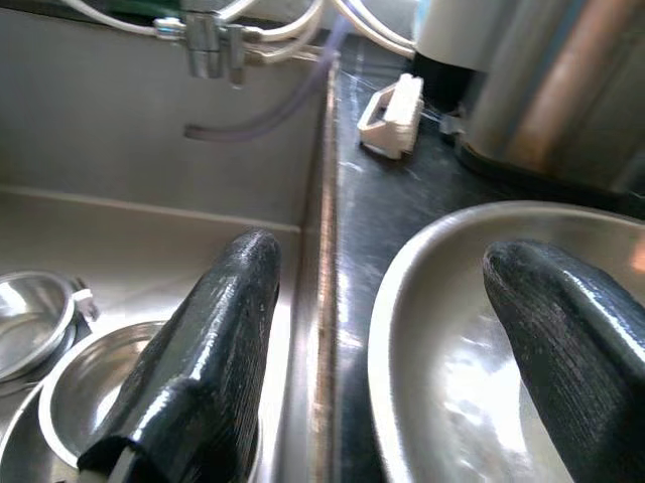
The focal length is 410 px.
**Question:** Which has more distance from the camera: the surface at (79, 210) or the surface at (485, 448)?
(1) the surface at (485, 448) (2) the surface at (79, 210)
**Answer:** (2) the surface at (79, 210)

**Question:** Which has more distance from the camera: the surface at (516, 94) or the surface at (241, 112)?
(1) the surface at (241, 112) (2) the surface at (516, 94)
**Answer:** (1) the surface at (241, 112)

**Question:** Which has more distance from the camera: the surface at (625, 194) or the surface at (17, 415)?
(1) the surface at (17, 415) (2) the surface at (625, 194)
**Answer:** (1) the surface at (17, 415)

**Question:** In this picture, how far from the camera is the surface at (249, 55)?
(1) 148 millimeters (2) 288 millimeters
**Answer:** (2) 288 millimeters

**Question:** Between the surface at (516, 94) and the surface at (249, 55), how far is it?
(1) 1569 millimeters (2) 371 millimeters (3) 764 millimeters (4) 181 millimeters
**Answer:** (4) 181 millimeters

**Question:** Between the surface at (241, 112) and the surface at (485, 448), what's the distance?
(1) 393 millimeters (2) 785 millimeters (3) 99 millimeters (4) 197 millimeters
**Answer:** (1) 393 millimeters

**Question:** Tell me how far it is between the surface at (625, 194) and the surface at (17, 415).
(1) 2018 millimeters (2) 766 millimeters (3) 1243 millimeters (4) 472 millimeters
**Answer:** (4) 472 millimeters

